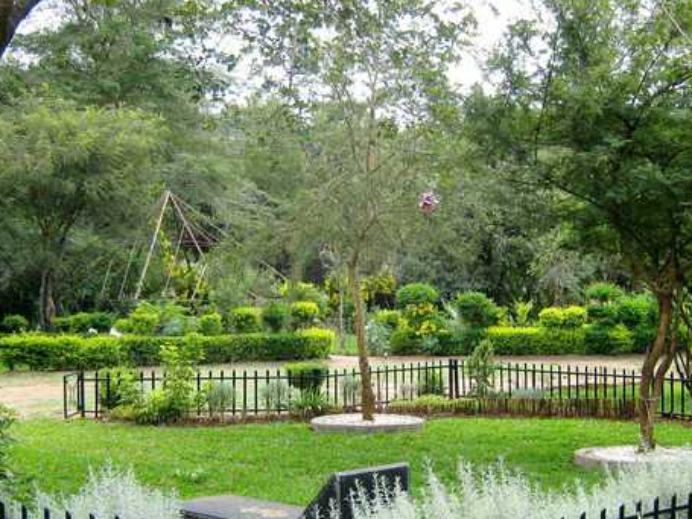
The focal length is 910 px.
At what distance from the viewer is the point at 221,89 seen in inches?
336

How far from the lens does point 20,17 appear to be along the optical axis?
23.7ft

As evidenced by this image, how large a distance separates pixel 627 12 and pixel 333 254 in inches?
265

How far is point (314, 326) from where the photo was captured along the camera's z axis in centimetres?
3197

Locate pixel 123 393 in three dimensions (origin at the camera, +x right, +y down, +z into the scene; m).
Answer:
(-3.62, 2.18, 14.66)

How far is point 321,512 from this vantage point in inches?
219

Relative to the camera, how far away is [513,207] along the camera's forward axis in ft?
35.9

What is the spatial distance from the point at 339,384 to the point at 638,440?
865cm

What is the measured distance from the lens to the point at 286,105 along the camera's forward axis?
377 inches

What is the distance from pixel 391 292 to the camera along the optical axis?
36715 mm

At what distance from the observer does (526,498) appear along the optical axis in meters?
5.00

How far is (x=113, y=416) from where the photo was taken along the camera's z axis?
47.8ft

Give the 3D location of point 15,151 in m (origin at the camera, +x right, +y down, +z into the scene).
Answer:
(-9.82, -3.21, 26.98)

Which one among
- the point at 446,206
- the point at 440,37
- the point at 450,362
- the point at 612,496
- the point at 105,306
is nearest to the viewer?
the point at 612,496

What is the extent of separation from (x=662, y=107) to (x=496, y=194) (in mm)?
2308

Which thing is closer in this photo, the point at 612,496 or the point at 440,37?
the point at 612,496

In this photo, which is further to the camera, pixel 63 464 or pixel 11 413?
pixel 63 464

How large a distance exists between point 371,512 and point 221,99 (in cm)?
477

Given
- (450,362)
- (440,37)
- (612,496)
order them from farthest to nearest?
(450,362) > (440,37) > (612,496)

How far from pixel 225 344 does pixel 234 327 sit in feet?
6.85

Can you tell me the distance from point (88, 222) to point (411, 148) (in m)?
21.5

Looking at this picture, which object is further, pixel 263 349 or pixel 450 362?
pixel 263 349

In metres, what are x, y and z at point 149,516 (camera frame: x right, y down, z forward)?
(-1.14, 1.49, 5.19)
